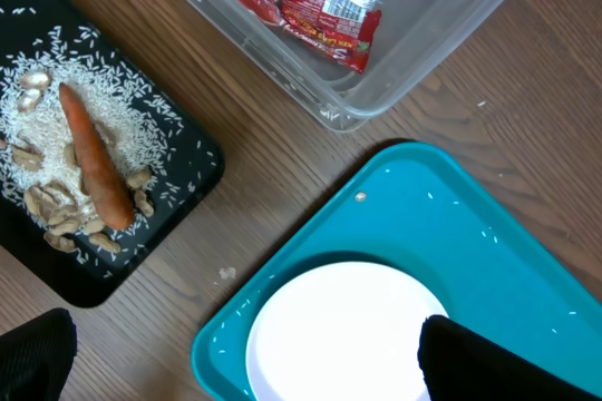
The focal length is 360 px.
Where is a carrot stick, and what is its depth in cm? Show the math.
Pixel: (94, 156)
Edges: (59, 94), (126, 228)
Apparent span = sqrt((126 - 59)^2 + (228 - 94)^2) = 150 px
True span ≈ 12.6 cm
Depth = focal length * true span / apparent span = 360 * 12.6 / 150 = 30.2 cm
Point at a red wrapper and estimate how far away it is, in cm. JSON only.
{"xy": [320, 22], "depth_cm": 27.3}
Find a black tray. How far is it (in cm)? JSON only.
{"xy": [187, 167], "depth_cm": 31.8}
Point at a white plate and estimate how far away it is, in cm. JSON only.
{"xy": [343, 333], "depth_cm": 33.3}
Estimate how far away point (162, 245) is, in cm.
33.5
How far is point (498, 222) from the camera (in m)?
0.309
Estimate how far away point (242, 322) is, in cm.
34.1
